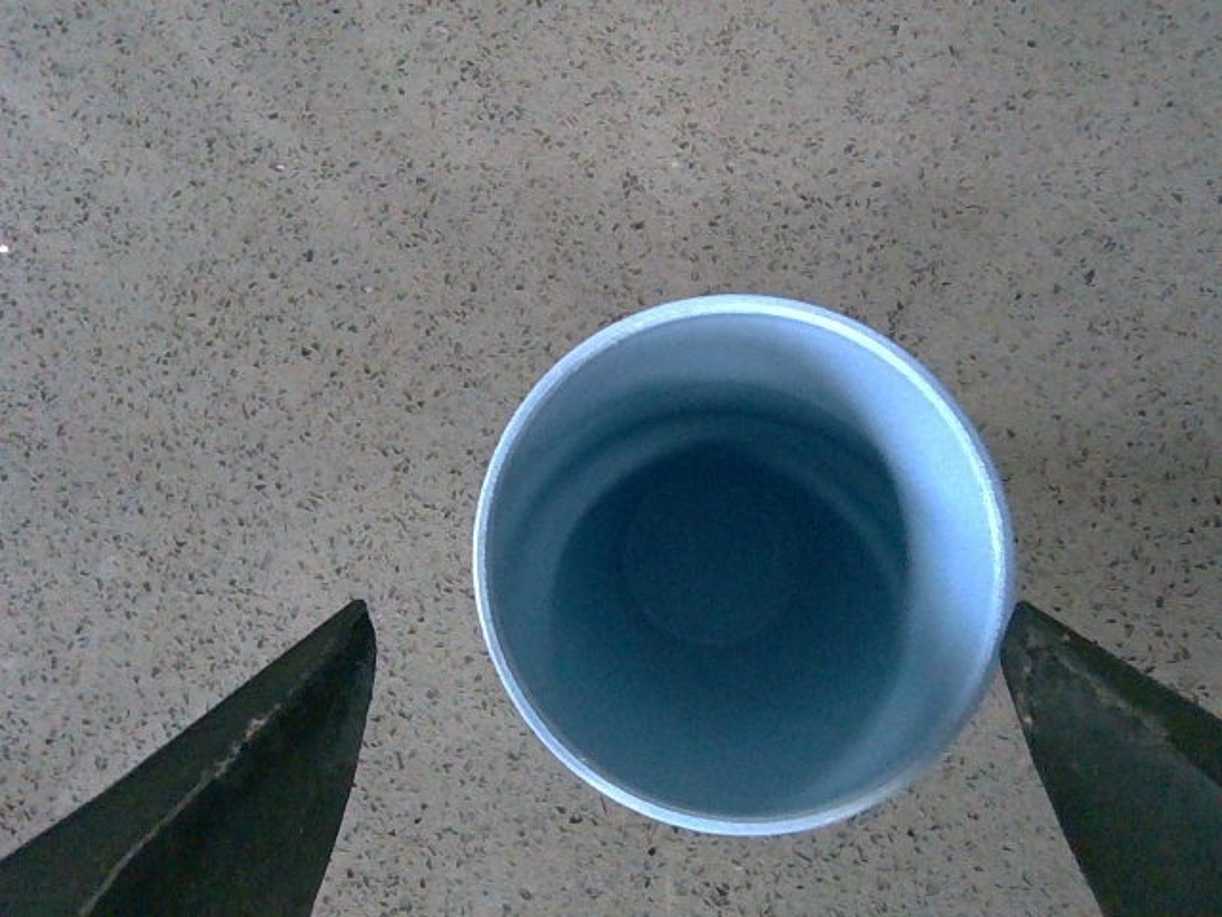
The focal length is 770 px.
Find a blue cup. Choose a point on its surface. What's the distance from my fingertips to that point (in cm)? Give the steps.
Where the fingertips would meet: pixel (677, 630), depth ~ 10.2 cm
Blue cup: pixel (745, 545), depth ~ 21.2 cm
Forward = object depth - fingertip depth = 21.2 - 10.2 = 11.0 cm
Right of the fingertips ~ 2.9 cm
Down from the fingertips ~ 0.0 cm
Distance = sqrt(forward**2 + right**2 + down**2) = sqrt(11.0**2 + 2.9**2 + 0.0**2) = 11.4 cm
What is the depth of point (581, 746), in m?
0.11
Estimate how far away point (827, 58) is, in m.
0.23
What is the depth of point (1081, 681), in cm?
8.4
